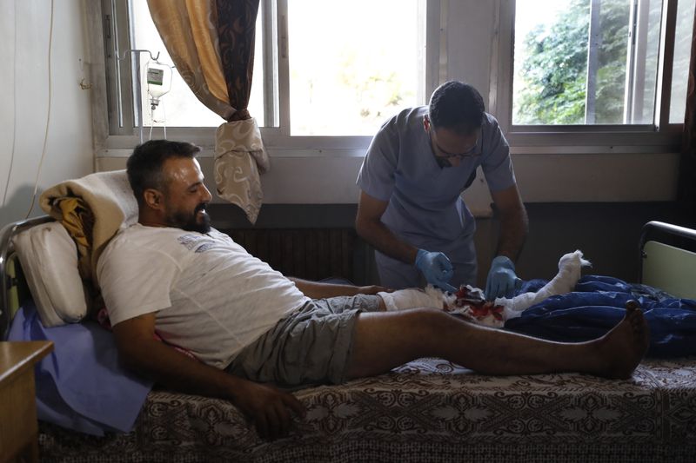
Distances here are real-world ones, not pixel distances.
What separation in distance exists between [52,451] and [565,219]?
2482mm

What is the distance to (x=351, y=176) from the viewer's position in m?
2.59

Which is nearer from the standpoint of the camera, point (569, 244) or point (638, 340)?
point (638, 340)

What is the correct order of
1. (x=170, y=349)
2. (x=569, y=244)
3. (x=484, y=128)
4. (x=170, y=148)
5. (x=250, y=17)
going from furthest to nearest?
(x=569, y=244) > (x=250, y=17) > (x=484, y=128) > (x=170, y=148) > (x=170, y=349)

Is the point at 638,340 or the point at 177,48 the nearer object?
the point at 638,340

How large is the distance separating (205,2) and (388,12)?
33.9 inches

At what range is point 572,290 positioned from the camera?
1.89 m

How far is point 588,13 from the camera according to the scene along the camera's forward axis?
8.80ft

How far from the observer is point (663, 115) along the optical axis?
8.80ft

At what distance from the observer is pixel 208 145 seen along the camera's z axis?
2.62 meters

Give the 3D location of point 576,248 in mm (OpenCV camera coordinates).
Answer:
(1194, 91, 2891)

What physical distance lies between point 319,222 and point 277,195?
317 mm

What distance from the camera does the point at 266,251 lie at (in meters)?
2.64

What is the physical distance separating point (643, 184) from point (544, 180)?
1.59 feet

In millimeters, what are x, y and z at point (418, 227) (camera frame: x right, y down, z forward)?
(279, -17, 2174)

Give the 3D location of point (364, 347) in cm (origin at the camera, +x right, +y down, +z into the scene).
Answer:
(4, 30, 141)

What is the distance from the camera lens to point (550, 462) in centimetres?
135

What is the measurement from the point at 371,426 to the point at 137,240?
759mm

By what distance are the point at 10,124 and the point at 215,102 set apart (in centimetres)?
87

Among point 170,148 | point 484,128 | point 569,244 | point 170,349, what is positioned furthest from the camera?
point 569,244

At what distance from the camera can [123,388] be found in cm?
132

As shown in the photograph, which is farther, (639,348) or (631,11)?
(631,11)

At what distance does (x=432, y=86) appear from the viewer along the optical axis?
2623 millimetres
